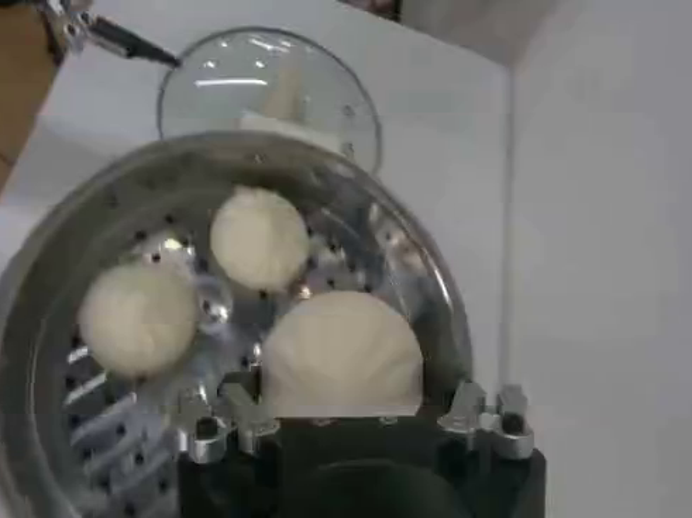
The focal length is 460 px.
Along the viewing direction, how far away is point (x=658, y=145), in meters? 0.438
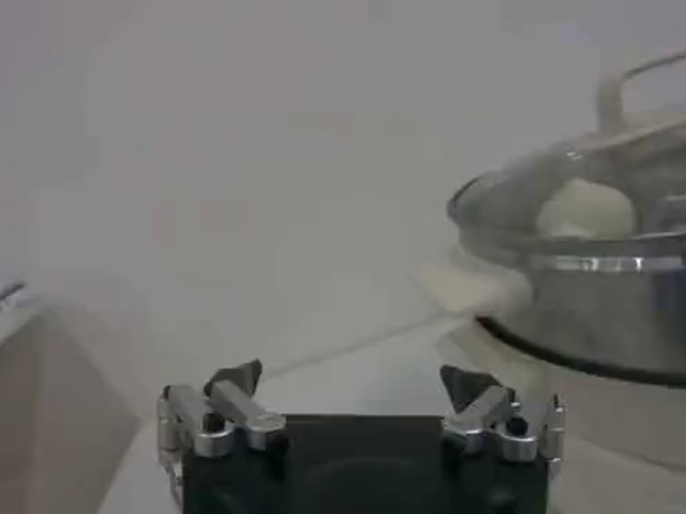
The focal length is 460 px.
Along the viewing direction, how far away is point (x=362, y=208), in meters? 0.599
